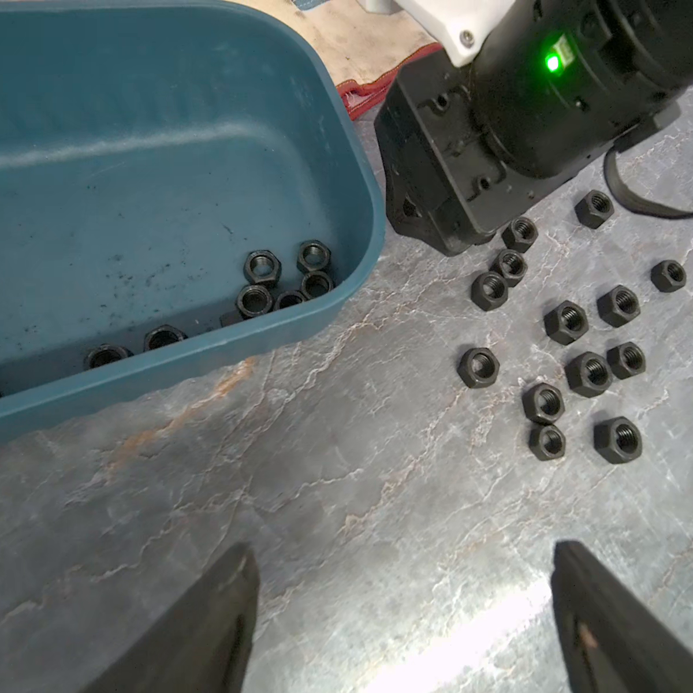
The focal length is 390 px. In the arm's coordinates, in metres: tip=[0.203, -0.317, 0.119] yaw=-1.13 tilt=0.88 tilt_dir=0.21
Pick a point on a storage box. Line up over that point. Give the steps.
Storage box: pixel (81, 179)
Spot straight below the gripper: (343, 534)
Offset right in the image ≈ -0.151 m
Offset up in the image ≈ 0.167 m
Image right, in the arm's axes = (cos(yaw), sin(yaw)) = (cos(-1.13), sin(-1.13)) = (0.427, -0.904)
Image up, in the arm's axes = (-sin(yaw), cos(yaw)) = (0.904, 0.427)
Move = offset right × image right + offset up × image up = -0.151 × (0.427, -0.904) + 0.167 × (0.904, 0.427) = (0.086, 0.208) m
Target = tip + move = (0.203, -0.317) + (0.086, 0.208) = (0.289, -0.109) m
Length of the move = √(0.086² + 0.208²) = 0.225 m
Lined up already (within 0.02 m)? 0.225 ≥ 0.02, so no
